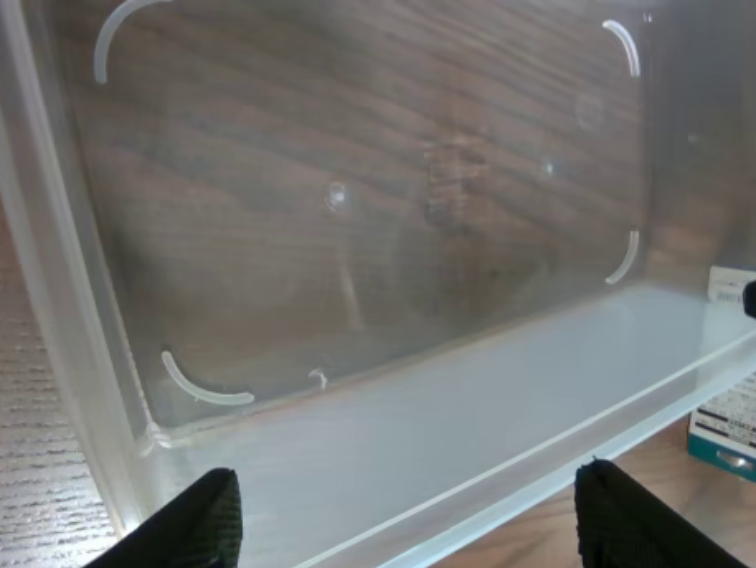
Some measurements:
From the end effector fingertips to the container at (378, 212) it is 0.16 m.
